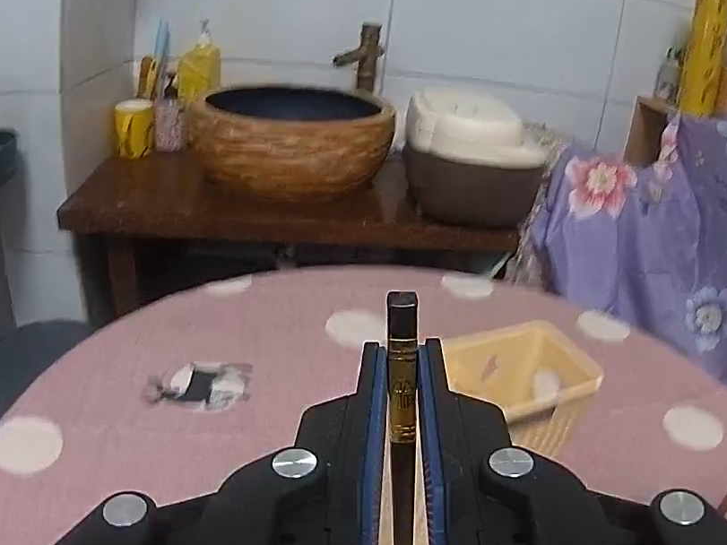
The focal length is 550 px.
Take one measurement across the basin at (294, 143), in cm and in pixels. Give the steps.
True size ≈ 35.6 cm
Edges: (187, 142), (391, 142)
Apparent size = 391 - 187 = 204 px
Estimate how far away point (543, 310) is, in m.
0.688
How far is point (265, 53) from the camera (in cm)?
118.2
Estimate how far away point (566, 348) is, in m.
0.352
